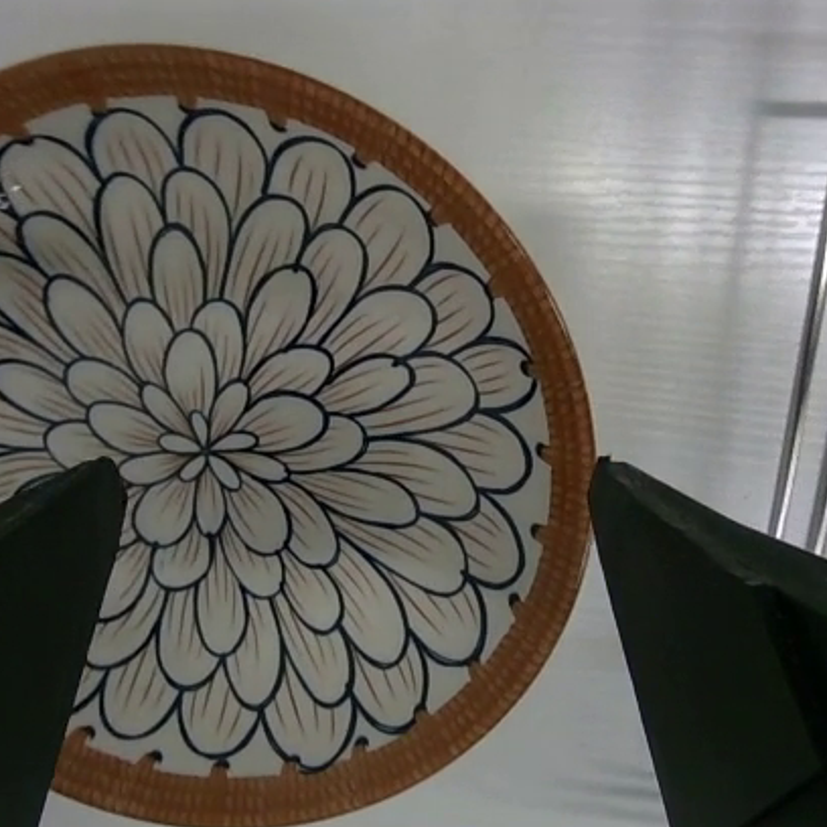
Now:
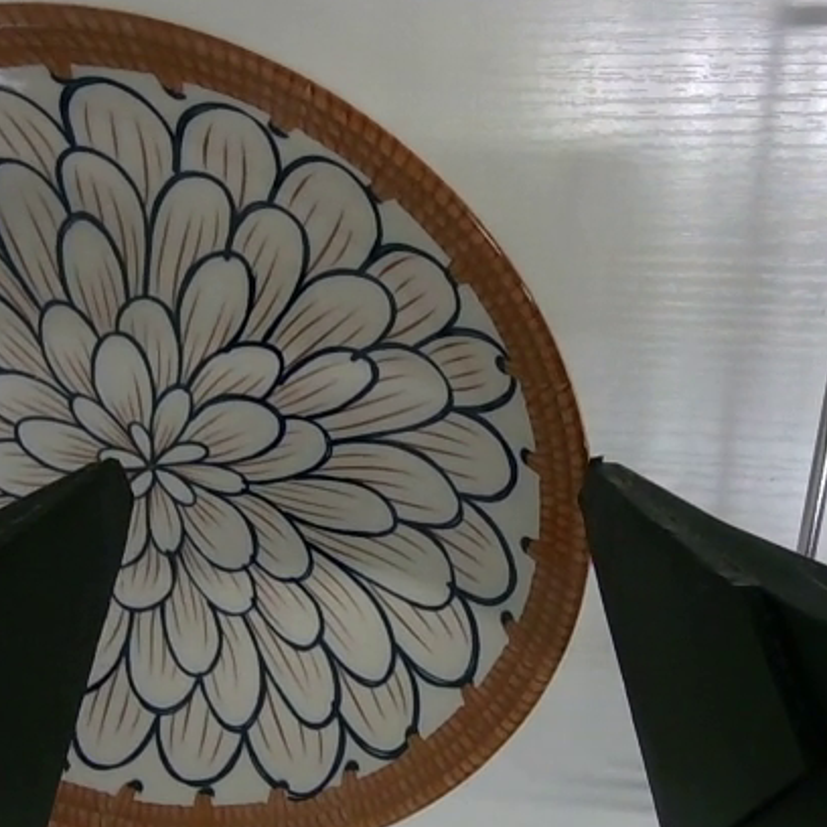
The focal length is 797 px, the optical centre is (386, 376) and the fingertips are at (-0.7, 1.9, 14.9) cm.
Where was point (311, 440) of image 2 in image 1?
[350, 435]
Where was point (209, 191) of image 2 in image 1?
[289, 212]
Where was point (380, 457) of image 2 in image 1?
[409, 454]
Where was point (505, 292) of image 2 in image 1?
[535, 303]
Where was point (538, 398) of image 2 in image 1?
[555, 396]
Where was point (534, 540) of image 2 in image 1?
[542, 526]
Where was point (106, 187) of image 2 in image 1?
[201, 203]
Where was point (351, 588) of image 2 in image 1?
[372, 576]
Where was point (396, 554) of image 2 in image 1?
[415, 545]
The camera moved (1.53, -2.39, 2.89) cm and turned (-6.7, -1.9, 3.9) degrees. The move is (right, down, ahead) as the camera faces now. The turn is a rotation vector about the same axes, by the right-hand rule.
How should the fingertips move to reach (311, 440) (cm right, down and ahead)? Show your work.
Match in image 1: (350, 435)
Lens distortion: small
Without the rotation = (350, 435) rotated by (6.7, 1.9, -3.9) degrees = (377, 343)
Disparity in y = 343 − 440 = -97 px
Pixels from centre = 343 − 376 = -33 px
Depth = (focal length × move down − pixels from centre × move ahead) ÷ disparity = (797 × (-2.39) − (-33) × 2.89) ÷ (-97) = (-1904.83 − (-95.37)) ÷ (-97) = -1809.46 ÷ (-97) = 18.7 cm
Right of the camera = (x − centre x) × depth ÷ focal length = (311 − 386) × 18.7 ÷ 797 = -1.8 cm
Down from the camera = (y − centre y) × depth ÷ focal length = (440 − 376) × 18.7 ÷ 797 = 1.5 cm
From the fingertips = (right, down, depth) − fingertips = (-1.8, 1.5, 18.7) − (-0.7, 1.9, 14.9) = (-1.1, -0.4, 3.8) cm
Between the fingers? no
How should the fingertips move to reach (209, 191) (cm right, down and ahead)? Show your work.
Match in image 1: (289, 212)
Lens distortion: small
Without the rotation = (289, 212) rotated by (6.7, 1.9, -3.9) degrees = (299, 119)
Disparity in x = 299 − 209 = 90 px
Pixels from centre = 299 − 386 = -87 px
Depth = (focal length × move right − pixels from centre × move ahead) ÷ disparity = (797 × 1.53 − (-87) × 2.89) ÷ 90 = (1219.41 − (-251.43)) ÷ 90 = 1470.84 ÷ 90 = 16.3 cm
Right of the camera = (x − centre x) × depth ÷ focal length = (209 − 386) × 16.3 ÷ 797 = -3.6 cm
Down from the camera = (y − centre y) × depth ÷ focal length = (191 − 376) × 16.3 ÷ 797 = -3.8 cm
From the fingertips = (right, down, depth) − fingertips = (-3.6, -3.8, 16.3) − (-0.7, 1.9, 14.9) = (-2.9, -5.7, 1.4) cm
Between the fingers? no
